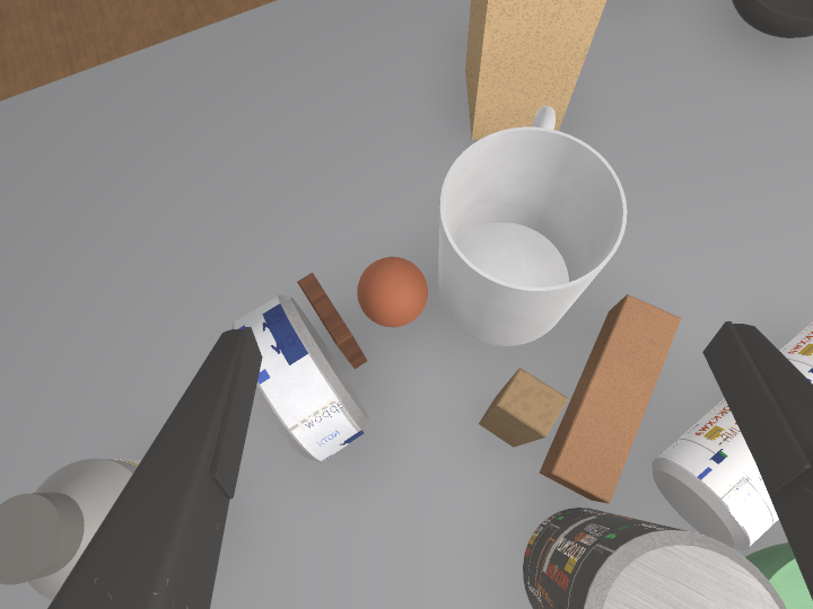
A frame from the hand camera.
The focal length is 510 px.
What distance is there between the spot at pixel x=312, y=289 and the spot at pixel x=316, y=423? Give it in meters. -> 0.07
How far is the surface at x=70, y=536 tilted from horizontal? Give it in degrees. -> 90
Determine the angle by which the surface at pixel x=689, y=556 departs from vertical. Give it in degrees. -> 90
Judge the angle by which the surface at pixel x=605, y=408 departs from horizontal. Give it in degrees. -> 0
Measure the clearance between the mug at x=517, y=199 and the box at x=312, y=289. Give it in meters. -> 0.06
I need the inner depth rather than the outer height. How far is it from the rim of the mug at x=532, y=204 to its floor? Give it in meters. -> 0.09
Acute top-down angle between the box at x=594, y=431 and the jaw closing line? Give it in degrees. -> 61
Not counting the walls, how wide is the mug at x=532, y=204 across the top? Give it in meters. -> 0.08
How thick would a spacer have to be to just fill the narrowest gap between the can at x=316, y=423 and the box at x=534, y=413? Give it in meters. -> 0.06
